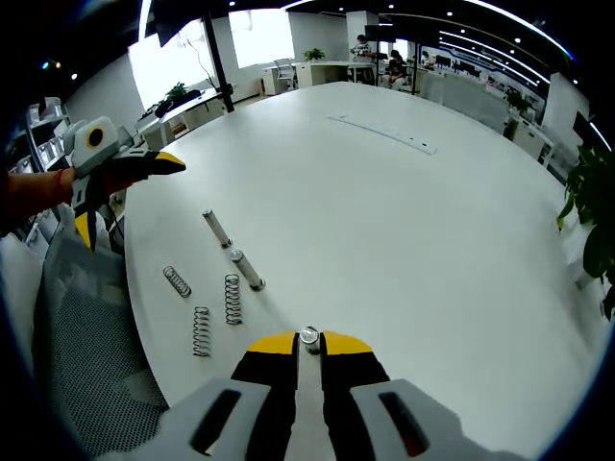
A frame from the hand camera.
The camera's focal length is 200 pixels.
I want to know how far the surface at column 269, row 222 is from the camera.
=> 25.8 cm
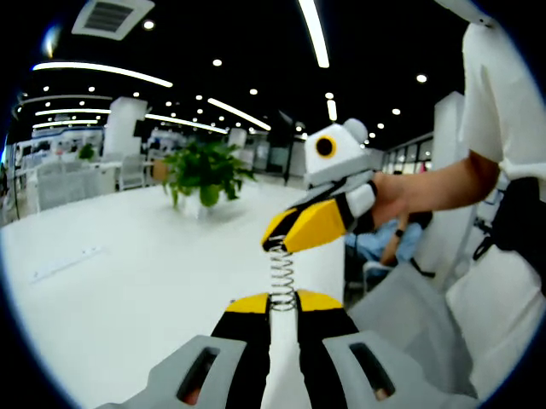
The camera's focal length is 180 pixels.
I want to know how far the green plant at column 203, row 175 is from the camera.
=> 57.8 cm
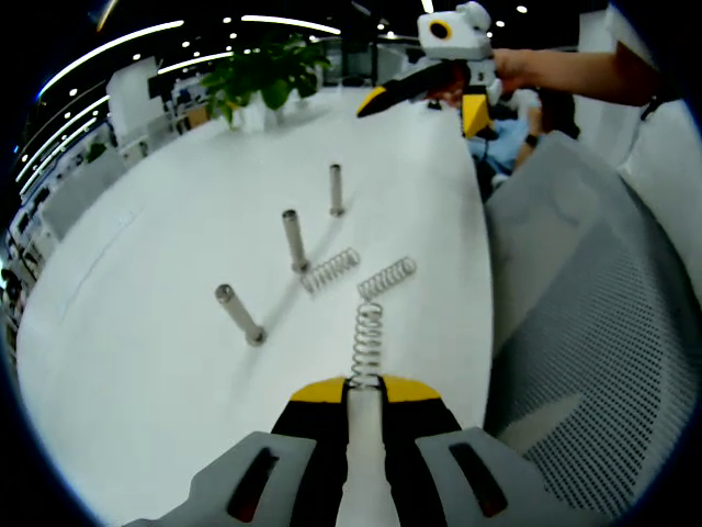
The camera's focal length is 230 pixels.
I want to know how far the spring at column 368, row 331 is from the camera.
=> 16.7 cm
